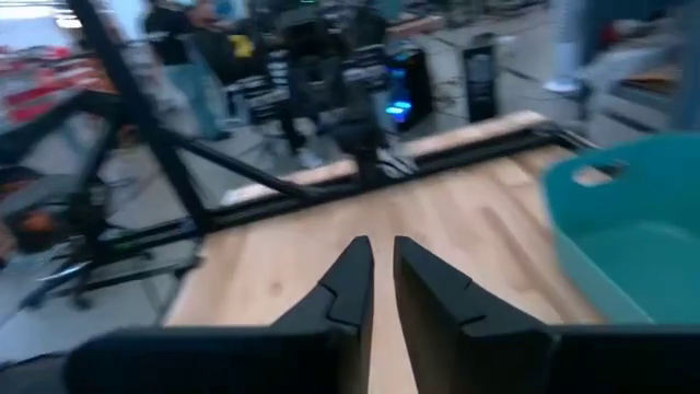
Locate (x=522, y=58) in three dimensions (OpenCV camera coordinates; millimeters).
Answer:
(1697, -1334, 3459)

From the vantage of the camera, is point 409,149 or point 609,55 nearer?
point 409,149

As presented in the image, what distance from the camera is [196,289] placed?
1.940 ft

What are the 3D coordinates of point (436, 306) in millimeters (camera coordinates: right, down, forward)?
(17, 22, 70)

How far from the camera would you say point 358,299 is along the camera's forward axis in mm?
67

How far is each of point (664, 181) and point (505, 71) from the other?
3246mm

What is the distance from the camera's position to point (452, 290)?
70 mm

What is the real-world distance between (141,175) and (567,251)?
3.84 meters

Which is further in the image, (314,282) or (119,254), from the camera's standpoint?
(119,254)

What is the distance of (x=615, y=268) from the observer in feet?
1.32

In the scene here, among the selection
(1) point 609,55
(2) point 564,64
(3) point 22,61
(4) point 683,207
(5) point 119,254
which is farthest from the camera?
(3) point 22,61

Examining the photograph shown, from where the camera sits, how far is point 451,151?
2.404ft

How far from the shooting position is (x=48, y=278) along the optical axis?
81.35 inches

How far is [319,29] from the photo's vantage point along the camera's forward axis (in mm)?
436

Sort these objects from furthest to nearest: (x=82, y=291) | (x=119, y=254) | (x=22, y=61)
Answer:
(x=22, y=61), (x=82, y=291), (x=119, y=254)

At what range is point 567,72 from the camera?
256.0 centimetres

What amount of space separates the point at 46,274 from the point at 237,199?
6.912 feet

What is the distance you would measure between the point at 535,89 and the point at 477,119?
612 mm

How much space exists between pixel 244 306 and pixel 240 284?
0.196ft

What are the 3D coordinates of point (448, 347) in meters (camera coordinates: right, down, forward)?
(0.018, 0.028, 0.065)

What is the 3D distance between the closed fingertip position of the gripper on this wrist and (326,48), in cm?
39.3

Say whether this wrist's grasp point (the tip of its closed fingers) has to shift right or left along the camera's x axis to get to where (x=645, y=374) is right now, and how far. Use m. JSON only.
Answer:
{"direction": "right", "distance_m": 0.019}

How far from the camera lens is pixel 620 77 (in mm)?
1469

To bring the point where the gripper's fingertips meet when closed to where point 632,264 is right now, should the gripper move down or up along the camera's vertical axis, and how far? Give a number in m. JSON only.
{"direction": "down", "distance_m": 0.062}

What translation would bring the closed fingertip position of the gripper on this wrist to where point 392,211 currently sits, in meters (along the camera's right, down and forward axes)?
(0.065, 0.012, 0.524)

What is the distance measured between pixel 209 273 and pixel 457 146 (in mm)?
543

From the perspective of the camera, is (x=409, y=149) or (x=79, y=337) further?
(x=79, y=337)
